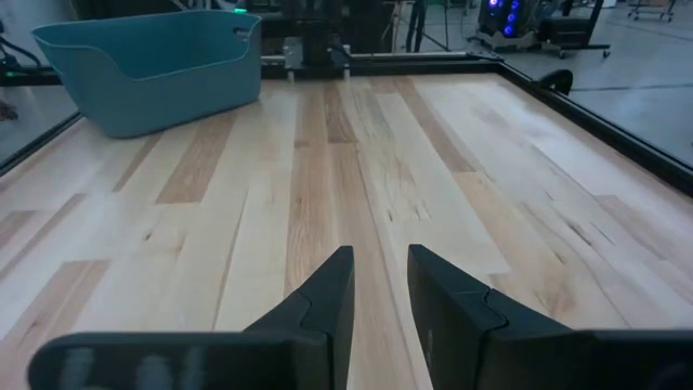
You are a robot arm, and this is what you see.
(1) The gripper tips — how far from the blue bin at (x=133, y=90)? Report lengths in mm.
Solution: 444 millimeters
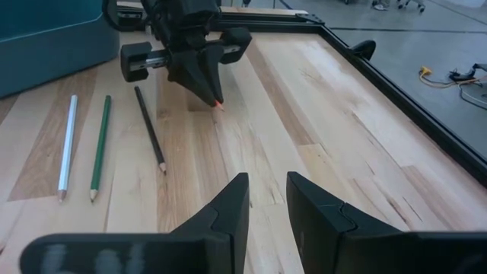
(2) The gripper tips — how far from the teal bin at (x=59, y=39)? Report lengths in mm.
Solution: 379 millimeters
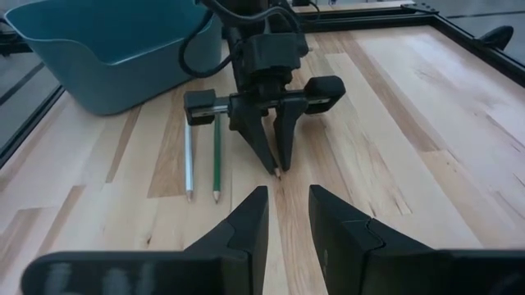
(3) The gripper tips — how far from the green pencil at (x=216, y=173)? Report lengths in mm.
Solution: 199 millimeters
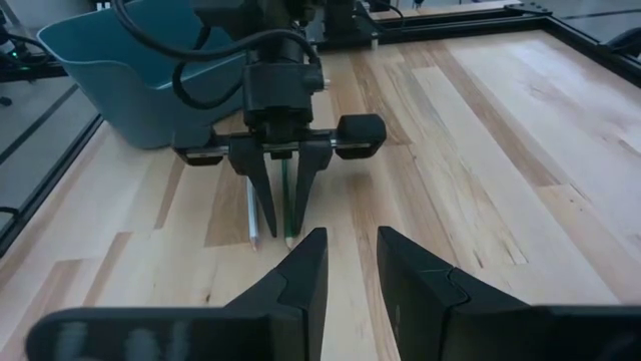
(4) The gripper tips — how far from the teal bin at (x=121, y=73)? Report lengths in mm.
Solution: 313 millimeters
